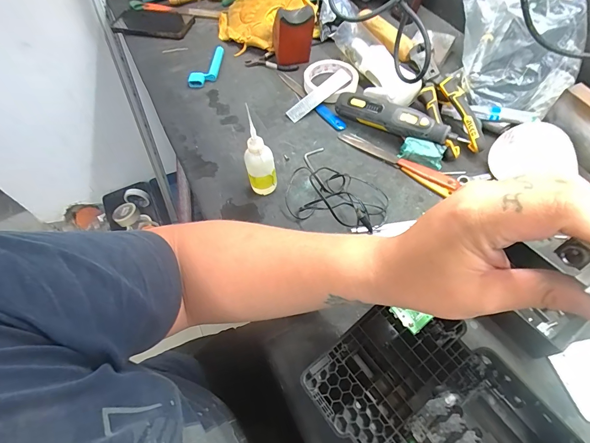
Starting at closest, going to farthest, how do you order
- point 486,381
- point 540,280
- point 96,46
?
point 540,280 < point 486,381 < point 96,46

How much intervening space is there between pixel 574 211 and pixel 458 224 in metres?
0.052

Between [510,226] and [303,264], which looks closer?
[510,226]

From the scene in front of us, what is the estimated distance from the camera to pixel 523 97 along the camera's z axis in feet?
1.641

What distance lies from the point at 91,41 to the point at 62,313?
88.1cm

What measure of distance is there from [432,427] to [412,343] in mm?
74

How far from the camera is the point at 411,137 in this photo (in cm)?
47.4

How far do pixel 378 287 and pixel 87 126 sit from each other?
1.225 metres

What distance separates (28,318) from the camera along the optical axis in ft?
0.646

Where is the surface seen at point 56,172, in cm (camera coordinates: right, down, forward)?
(-91.7, -18.9, 125.7)

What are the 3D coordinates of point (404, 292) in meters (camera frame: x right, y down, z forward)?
(0.075, 0.048, 0.224)

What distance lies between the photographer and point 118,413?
0.232 meters

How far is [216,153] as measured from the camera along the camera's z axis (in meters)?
0.506

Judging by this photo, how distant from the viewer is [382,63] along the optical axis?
54.6 cm

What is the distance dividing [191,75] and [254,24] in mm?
184

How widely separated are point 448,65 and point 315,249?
0.528 meters

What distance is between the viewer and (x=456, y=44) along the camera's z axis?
2.008 feet

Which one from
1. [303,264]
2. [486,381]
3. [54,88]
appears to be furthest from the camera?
[54,88]

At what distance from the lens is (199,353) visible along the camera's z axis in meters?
0.534

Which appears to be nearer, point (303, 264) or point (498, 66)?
point (303, 264)

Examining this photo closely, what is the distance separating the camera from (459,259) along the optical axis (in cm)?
19.0

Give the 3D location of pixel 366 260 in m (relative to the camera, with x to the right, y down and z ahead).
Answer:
(0.055, 0.030, 0.251)
